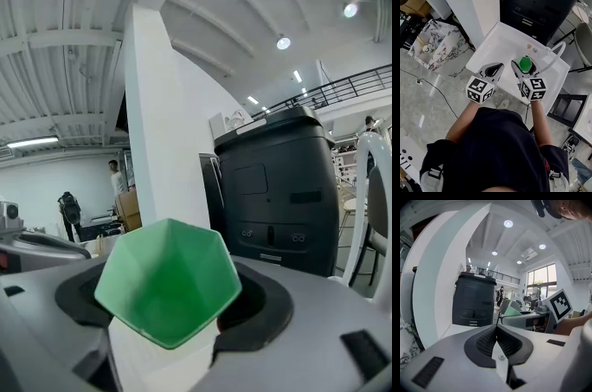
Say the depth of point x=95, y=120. 6.3 ft
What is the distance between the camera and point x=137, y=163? 1.6 ft
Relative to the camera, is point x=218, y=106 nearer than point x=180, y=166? no
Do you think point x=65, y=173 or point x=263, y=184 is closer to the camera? point x=263, y=184
